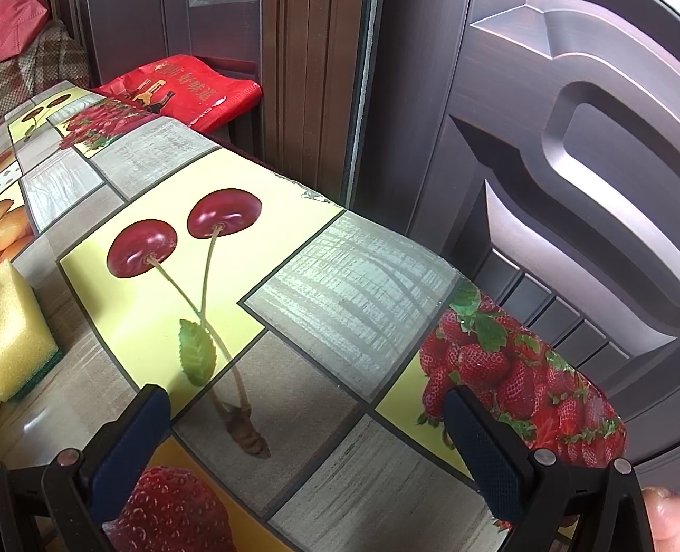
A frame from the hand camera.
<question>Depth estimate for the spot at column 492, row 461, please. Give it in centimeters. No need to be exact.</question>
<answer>That's 7 cm.</answer>
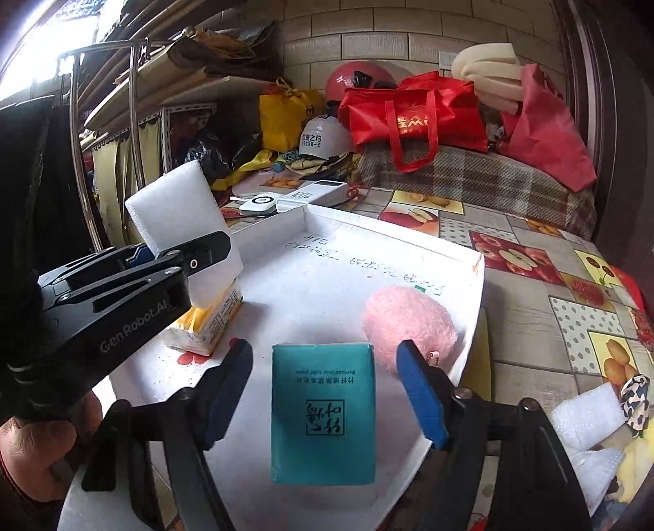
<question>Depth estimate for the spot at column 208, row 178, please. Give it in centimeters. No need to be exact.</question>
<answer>That's 87 cm.</answer>
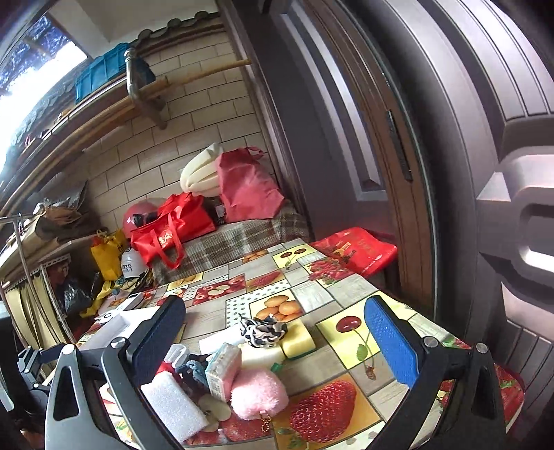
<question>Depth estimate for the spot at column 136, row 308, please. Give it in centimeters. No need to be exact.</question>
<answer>That's 59 cm.</answer>
